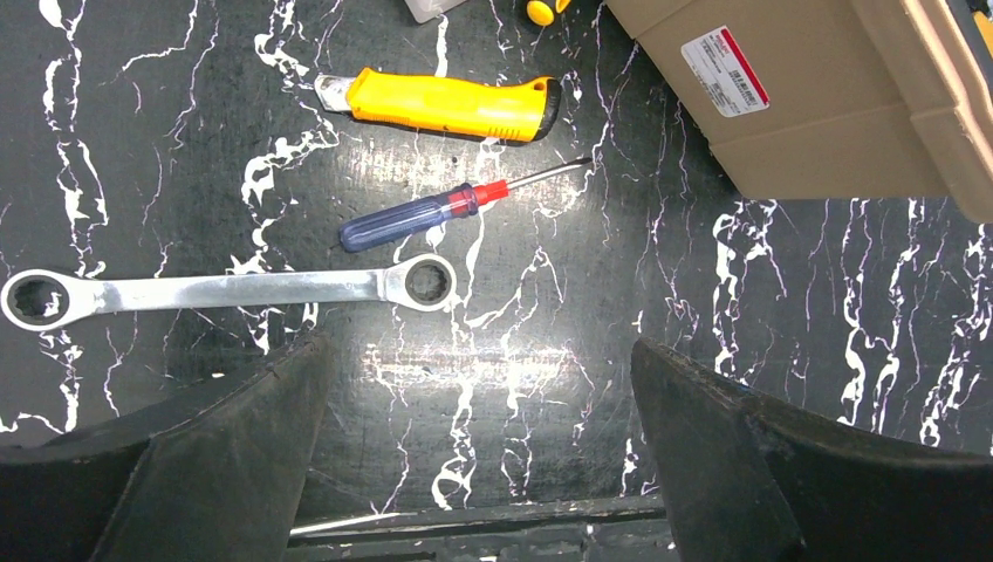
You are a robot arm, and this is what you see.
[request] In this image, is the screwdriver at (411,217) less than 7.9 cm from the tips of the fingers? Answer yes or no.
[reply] No.
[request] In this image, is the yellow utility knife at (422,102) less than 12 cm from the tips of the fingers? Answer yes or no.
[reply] No.
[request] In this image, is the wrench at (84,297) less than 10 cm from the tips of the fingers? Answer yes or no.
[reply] No.
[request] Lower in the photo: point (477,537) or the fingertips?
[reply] Point (477,537).
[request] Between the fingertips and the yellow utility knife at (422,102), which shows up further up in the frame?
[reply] The yellow utility knife at (422,102).
